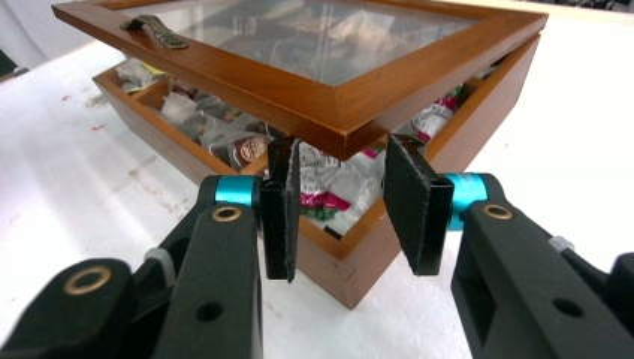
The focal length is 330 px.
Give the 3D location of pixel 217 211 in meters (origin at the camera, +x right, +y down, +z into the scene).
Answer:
(-0.022, 0.007, 0.071)

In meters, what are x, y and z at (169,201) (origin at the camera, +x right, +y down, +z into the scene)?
(-0.101, 0.015, 0.223)

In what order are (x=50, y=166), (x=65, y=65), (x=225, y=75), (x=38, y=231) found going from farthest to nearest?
1. (x=65, y=65)
2. (x=50, y=166)
3. (x=38, y=231)
4. (x=225, y=75)

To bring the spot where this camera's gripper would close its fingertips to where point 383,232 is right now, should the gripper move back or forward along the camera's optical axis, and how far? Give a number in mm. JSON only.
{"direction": "forward", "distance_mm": 25}

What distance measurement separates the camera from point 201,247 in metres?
0.06

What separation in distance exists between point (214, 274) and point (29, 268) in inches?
8.84

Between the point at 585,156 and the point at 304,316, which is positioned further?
the point at 585,156

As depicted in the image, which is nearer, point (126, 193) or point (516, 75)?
point (516, 75)

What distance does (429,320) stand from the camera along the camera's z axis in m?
0.15

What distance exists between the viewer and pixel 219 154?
18.2 cm

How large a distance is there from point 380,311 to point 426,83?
10.4 cm

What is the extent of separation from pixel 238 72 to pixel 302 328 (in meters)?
0.12

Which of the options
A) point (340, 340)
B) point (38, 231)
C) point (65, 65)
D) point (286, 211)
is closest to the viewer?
point (286, 211)

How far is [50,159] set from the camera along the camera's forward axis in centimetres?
28.0

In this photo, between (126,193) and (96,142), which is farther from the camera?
(96,142)

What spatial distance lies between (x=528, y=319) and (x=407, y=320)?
4.28 inches

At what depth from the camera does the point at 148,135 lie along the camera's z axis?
234 mm

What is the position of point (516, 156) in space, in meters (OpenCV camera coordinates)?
(0.125, -0.014, 0.203)

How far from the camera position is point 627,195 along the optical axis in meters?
0.17

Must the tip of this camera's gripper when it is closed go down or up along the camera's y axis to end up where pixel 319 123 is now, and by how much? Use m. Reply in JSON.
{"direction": "up", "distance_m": 0.022}

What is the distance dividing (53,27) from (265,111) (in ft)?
5.77

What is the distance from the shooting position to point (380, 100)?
0.10 meters

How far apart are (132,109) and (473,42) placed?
0.21 meters

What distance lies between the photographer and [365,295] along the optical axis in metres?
0.16

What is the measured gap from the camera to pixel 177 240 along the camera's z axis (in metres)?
0.07

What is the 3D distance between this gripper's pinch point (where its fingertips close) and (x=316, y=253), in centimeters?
3.2

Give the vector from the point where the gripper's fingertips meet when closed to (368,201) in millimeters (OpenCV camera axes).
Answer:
(13, 3, 27)
